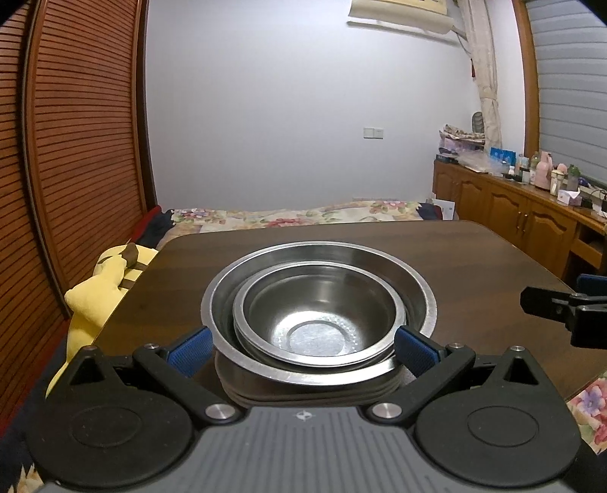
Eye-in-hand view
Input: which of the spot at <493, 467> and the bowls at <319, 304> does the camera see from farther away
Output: The more distant is the bowls at <319, 304>.
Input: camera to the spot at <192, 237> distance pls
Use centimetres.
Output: Around 54.0 cm.
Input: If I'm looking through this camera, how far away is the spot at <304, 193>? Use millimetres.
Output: Roughly 2297 mm.
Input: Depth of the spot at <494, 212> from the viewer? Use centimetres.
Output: About 153.0 cm from the camera.
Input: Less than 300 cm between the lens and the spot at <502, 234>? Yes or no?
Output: yes
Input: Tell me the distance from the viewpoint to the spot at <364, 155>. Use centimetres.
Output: Depth: 218.8 cm.
